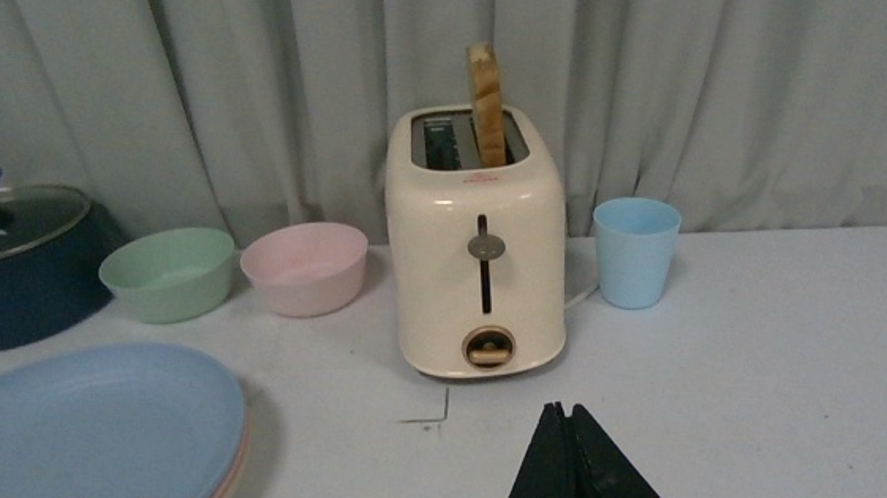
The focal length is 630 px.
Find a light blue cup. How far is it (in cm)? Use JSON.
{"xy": [637, 249], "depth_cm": 54.0}
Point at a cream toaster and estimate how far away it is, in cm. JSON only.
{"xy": [475, 260], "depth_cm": 42.9}
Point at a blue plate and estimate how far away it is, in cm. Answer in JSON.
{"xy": [92, 465], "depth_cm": 42.6}
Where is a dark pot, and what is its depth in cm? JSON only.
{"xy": [29, 269], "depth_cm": 53.3}
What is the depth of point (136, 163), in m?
0.600
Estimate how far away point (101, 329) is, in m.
0.579
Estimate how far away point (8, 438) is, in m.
0.447
